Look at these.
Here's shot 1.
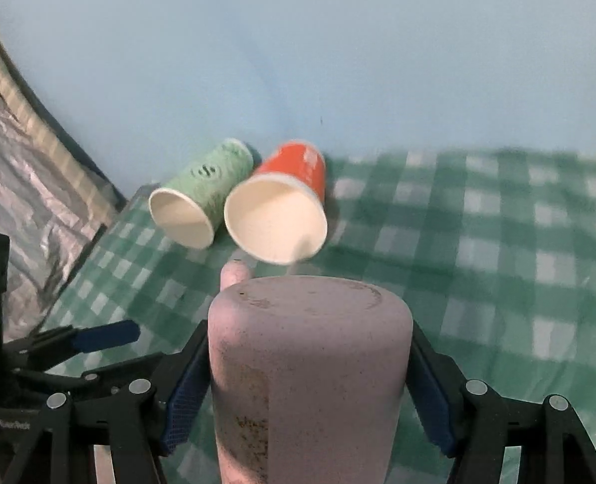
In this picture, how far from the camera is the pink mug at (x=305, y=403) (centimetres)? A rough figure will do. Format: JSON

{"result_cm": 7}

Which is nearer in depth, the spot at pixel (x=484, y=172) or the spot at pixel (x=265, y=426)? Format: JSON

{"result": "spot at pixel (x=265, y=426)"}

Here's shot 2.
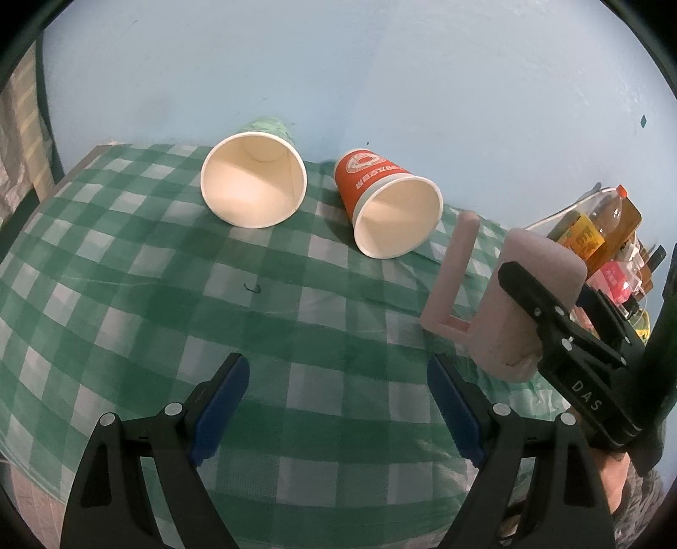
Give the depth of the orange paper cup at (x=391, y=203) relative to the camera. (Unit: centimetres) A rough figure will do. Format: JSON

{"result_cm": 25}

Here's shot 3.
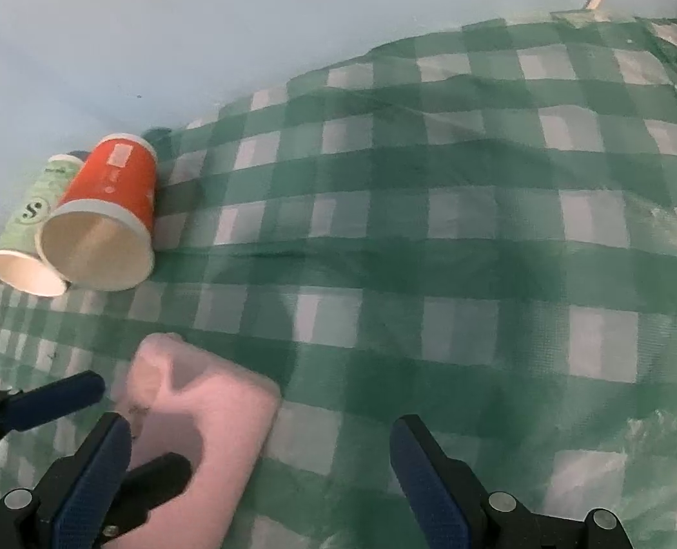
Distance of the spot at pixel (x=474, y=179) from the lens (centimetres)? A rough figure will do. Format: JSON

{"result_cm": 19}

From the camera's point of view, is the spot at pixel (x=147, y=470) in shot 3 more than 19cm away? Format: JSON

{"result": false}

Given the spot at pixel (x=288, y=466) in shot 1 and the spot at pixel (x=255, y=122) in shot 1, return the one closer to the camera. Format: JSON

{"result": "spot at pixel (x=288, y=466) in shot 1"}

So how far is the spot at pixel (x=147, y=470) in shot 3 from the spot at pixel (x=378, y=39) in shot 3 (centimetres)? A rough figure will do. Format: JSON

{"result_cm": 30}

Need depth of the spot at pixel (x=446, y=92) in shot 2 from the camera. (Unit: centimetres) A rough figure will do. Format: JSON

{"result_cm": 24}

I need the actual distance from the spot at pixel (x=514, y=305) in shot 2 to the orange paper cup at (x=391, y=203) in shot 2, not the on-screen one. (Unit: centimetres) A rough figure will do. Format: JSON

{"result_cm": 16}

